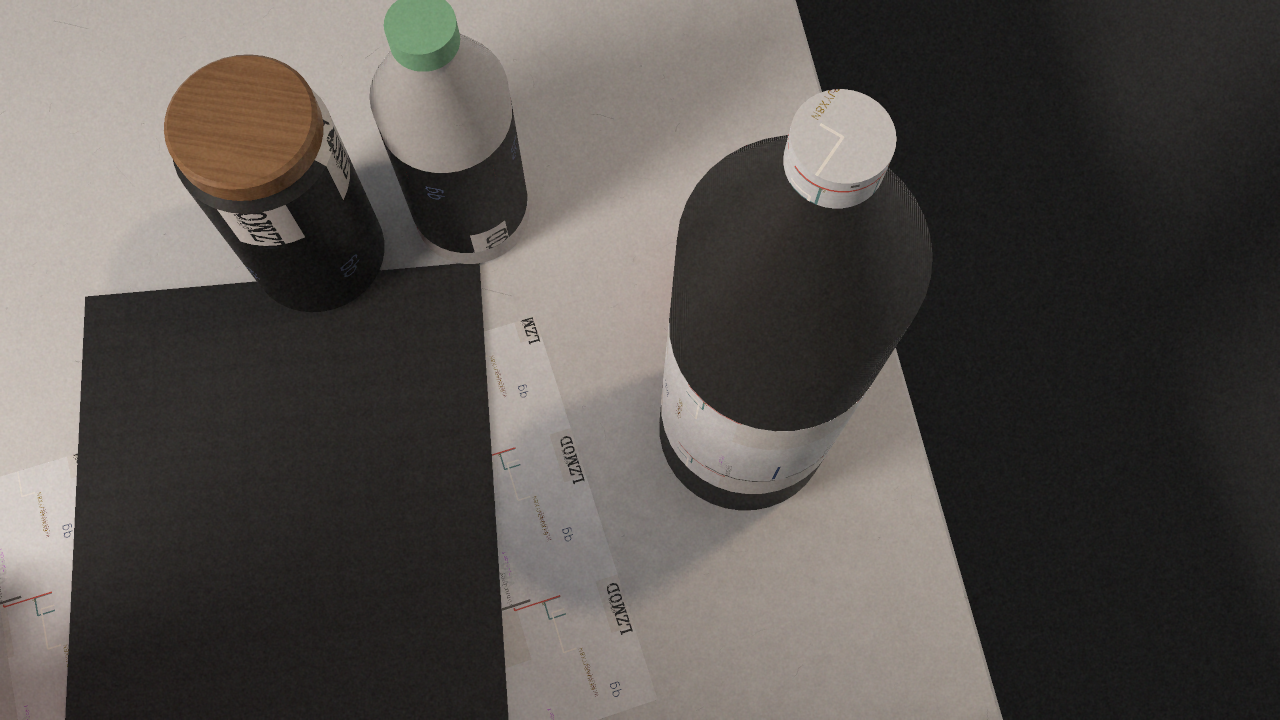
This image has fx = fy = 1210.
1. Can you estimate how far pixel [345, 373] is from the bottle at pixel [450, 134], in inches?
6.5 in.
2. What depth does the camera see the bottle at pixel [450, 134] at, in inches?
21.2 in.
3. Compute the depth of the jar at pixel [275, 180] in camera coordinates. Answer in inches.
20.4 in.
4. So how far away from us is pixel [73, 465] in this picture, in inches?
24.7 in.
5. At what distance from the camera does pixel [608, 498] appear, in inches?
24.6 in.
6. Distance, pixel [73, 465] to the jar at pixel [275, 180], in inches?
8.6 in.
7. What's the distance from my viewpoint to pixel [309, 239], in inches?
22.4 in.
